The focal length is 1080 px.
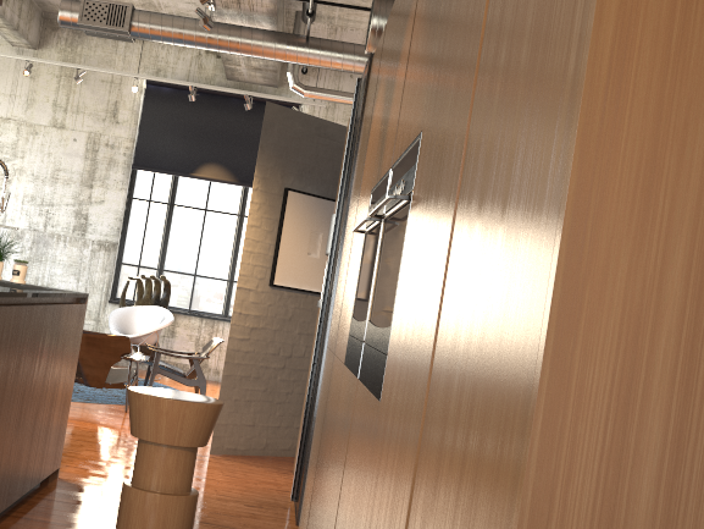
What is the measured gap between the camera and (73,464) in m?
7.76

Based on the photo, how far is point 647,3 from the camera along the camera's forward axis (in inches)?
54.3

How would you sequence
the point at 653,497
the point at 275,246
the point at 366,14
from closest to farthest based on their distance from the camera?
the point at 653,497 → the point at 275,246 → the point at 366,14

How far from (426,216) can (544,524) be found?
146cm

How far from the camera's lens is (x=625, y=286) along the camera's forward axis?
1.37 metres

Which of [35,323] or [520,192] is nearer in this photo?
[520,192]

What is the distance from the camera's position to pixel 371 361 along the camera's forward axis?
3.60m

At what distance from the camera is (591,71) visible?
137 centimetres

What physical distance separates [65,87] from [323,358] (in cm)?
1137

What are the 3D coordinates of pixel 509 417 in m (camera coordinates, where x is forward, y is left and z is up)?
(1.48, -0.21, -0.21)

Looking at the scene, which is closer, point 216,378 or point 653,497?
point 653,497

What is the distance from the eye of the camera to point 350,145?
7502 millimetres

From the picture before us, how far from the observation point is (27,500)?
6.37m

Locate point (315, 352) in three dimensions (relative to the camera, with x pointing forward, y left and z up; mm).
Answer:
(7463, 255, -605)

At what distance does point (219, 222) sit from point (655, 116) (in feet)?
51.4

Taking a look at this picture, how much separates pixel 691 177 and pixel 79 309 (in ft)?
19.9

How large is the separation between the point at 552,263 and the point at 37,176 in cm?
1609

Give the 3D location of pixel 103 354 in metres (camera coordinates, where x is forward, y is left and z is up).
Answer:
(11.17, 2.60, -0.95)

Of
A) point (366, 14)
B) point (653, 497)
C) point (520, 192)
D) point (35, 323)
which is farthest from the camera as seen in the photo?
point (366, 14)

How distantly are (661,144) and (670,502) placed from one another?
0.44 m

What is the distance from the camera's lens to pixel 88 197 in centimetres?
1661

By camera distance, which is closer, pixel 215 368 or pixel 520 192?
pixel 520 192

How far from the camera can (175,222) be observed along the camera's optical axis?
16.8 m
